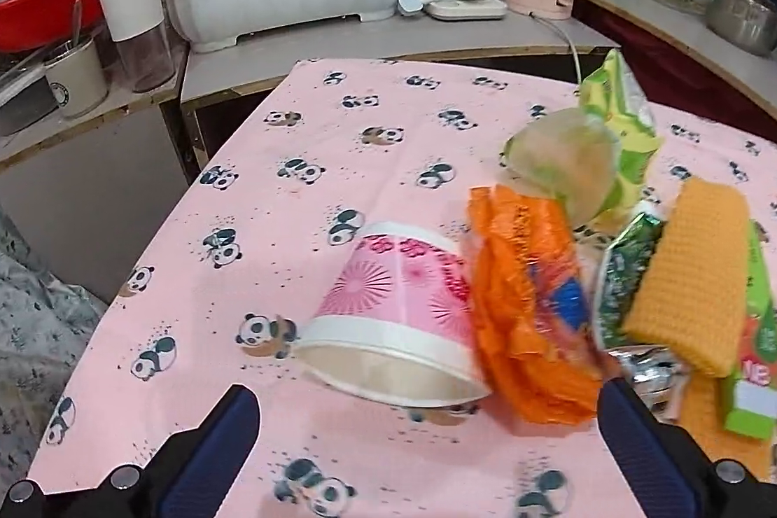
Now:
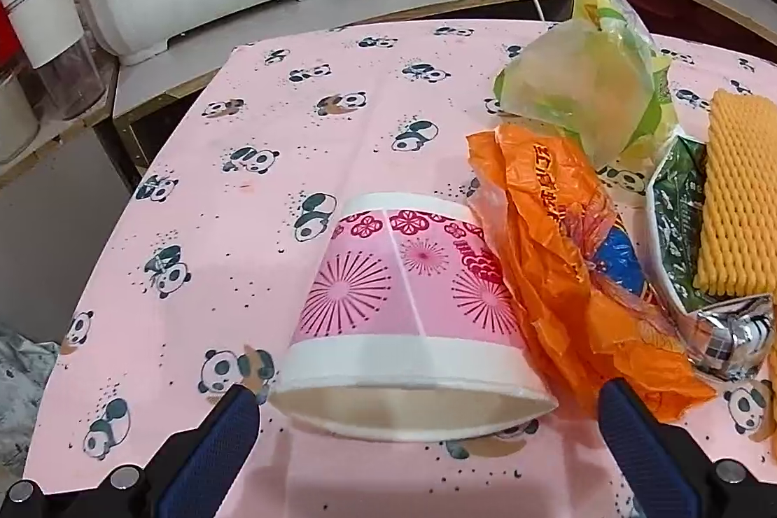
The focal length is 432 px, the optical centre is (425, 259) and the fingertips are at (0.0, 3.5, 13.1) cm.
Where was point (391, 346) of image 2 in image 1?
[383, 330]
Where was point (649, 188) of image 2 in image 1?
[608, 251]
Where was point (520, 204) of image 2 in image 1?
[497, 248]
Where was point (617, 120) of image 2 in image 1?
[589, 193]
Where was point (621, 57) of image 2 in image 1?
[597, 147]
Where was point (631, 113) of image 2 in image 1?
[599, 190]
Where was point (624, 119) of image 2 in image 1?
[594, 194]
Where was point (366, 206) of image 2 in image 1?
[384, 230]
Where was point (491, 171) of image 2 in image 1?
[481, 219]
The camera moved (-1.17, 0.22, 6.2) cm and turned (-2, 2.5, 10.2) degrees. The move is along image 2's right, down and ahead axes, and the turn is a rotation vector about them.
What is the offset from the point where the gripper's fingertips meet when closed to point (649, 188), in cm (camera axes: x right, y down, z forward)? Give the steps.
In image 1: (608, 251)
Lens distortion: too large to triangulate
Depth ≈ 18.4 cm
Right of the camera ≈ 10.7 cm
Down from the camera ≈ -3.4 cm
Offset = (right, down, depth) − fingertips = (10.7, -3.4, 18.4) − (0.0, 3.5, 13.1) = (10.7, -6.9, 5.3) cm
Between the fingers? no
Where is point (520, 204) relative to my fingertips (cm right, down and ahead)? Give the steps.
In image 1: (497, 248)
Lens distortion: small
With the camera's turn undone = (497, 248) rotated by (2, -2.5, -10.2) degrees = (474, 222)
Shift in x = 474 − 520 = -46 px
Pixels from centre = 474 − 425 = 49 px
Depth = (focal length × move right − pixels from centre × move ahead) ÷ shift = (432 × (-1.17) − 49 × 6.2) ÷ (-46) = (-505.44 − 303.8) ÷ (-46) = -809.24 ÷ (-46) = 17.6 cm
Right of the camera = (x − centre x) × depth ÷ focal length = (520 − 425) × 17.6 ÷ 432 = 3.9 cm
Down from the camera = (y − centre y) × depth ÷ focal length = (204 − 259) × 17.6 ÷ 432 = -2.2 cm
Offset = (right, down, depth) − fingertips = (3.9, -2.2, 17.6) − (0.0, 3.5, 13.1) = (3.9, -5.7, 4.5) cm
Between the fingers? no
